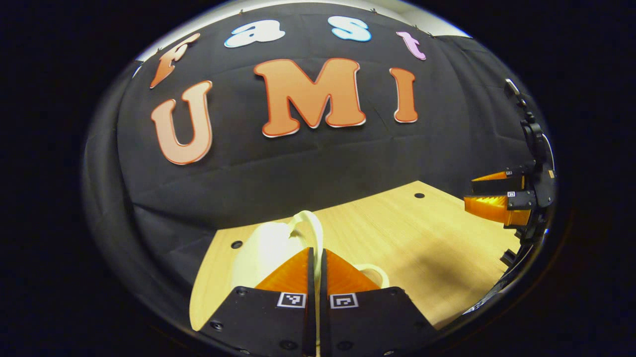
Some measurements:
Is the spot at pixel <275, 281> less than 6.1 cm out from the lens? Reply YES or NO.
NO.
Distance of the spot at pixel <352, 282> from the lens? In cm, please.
7.7 cm.
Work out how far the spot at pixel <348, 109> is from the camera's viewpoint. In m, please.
0.509 m.
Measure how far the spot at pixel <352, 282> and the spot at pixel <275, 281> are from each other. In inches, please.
1.9 in.
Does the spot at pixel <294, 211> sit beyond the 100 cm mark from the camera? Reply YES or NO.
NO.
